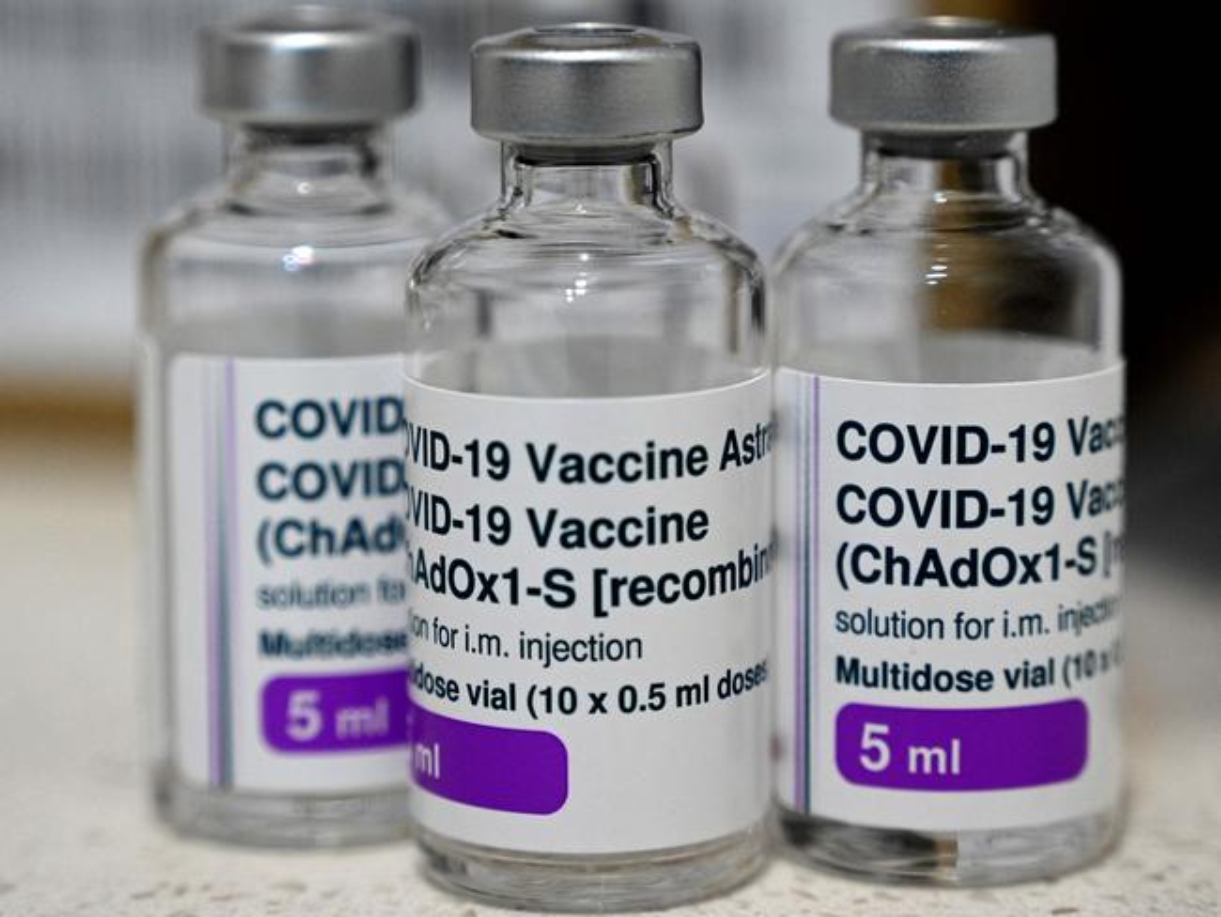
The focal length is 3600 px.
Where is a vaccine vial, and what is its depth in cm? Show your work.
Location: (587, 498)
Edges: (587, 25), (594, 904)
Size in pixels = √((594 - 587)² + (904 - 25)²) = 879 px
Physical size ≈ 5.3 cm
Distance = focal length · physical size / size in pixels = 3600 · 5.3 / 879 = 21.7 cm
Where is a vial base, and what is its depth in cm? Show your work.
Location: (947, 848)
Edges: (786, 844), (1109, 848)
Size in pixels = √((1109 - 786)² + (848 - 844)²) = 323 px
Physical size ≈ 2.0 cm
Distance = focal length · physical size / size in pixels = 3600 · 2.0 / 323 = 22.3 cm
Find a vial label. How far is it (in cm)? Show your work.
Location: (590, 617)
Edges: (587, 850), (594, 399)
Size in pixels = √((594 - 587)² + (850 - 399)²) = 451 px
Physical size ≈ 2.7 cm
Distance = focal length · physical size / size in pixels = 3600 · 2.7 / 451 = 21.6 cm
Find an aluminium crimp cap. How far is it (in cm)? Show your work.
Location: (587, 85)
Edges: (472, 87), (699, 85)
Size in pixels = √((699 - 472)² + (87 - 85)²) = 227 px
Physical size ≈ 1.3 cm
Distance = focal length · physical size / size in pixels = 3600 · 1.3 / 227 = 20.6 cm
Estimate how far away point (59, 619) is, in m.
0.295
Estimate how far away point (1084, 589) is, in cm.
22.1
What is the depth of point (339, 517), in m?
0.228
